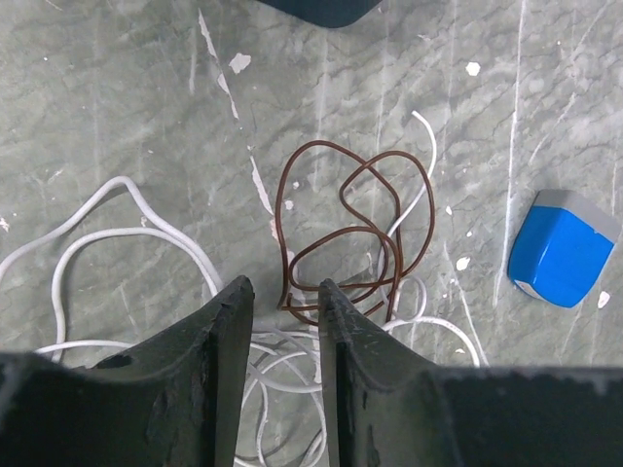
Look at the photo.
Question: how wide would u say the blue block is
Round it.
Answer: Approx. 4 cm

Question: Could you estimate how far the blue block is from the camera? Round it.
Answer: Approx. 20 cm

